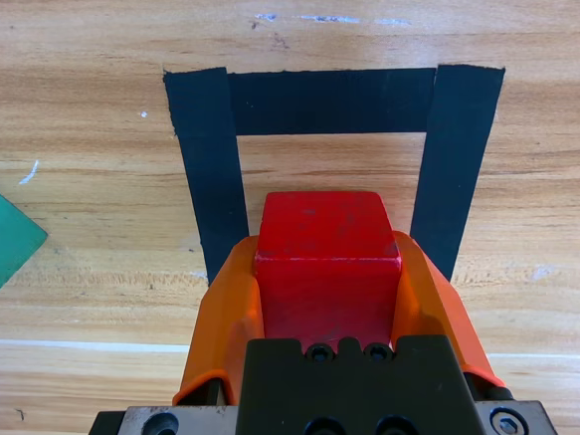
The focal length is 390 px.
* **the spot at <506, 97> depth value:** 12 cm
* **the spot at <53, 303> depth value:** 18 cm
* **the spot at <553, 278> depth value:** 15 cm
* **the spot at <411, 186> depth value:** 14 cm
